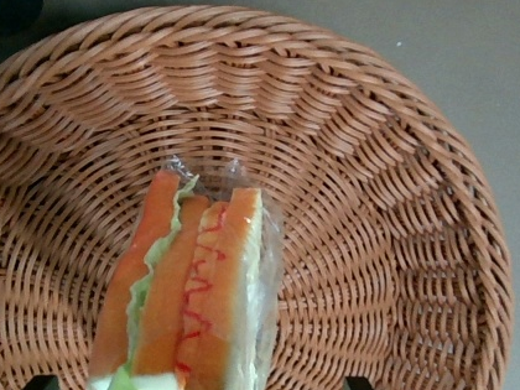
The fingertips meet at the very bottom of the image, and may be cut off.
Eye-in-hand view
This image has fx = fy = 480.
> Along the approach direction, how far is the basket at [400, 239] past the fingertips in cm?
10.0
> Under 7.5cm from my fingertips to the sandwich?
yep
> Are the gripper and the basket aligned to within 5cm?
nope
